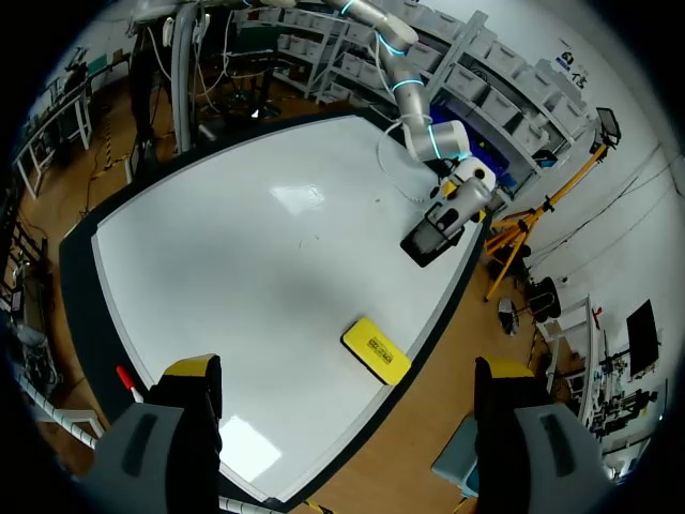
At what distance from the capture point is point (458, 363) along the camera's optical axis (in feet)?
4.125

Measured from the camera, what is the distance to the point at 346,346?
0.321m

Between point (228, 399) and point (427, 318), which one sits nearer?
point (228, 399)

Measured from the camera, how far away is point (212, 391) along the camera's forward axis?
6.6cm

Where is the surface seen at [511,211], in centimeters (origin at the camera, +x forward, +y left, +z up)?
(190.6, -173.8, 54.2)

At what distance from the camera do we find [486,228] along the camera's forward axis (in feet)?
2.095

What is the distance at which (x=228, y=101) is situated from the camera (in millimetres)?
1841

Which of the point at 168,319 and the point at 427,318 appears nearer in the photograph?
the point at 168,319

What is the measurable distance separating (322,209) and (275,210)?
92mm

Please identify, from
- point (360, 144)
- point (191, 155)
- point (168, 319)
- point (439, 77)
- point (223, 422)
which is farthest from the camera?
point (439, 77)

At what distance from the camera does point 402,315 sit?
379 mm

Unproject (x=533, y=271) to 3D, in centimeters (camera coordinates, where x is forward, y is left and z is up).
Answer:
(205.8, -225.3, -11.1)

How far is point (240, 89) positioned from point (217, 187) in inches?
108.18

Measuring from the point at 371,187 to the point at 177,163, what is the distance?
0.470m

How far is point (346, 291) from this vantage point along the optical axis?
0.365 m

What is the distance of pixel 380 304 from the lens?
375mm

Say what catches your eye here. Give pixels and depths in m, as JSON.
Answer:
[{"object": "eraser", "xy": [377, 349], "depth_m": 0.307}]

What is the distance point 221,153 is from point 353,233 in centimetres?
36.1
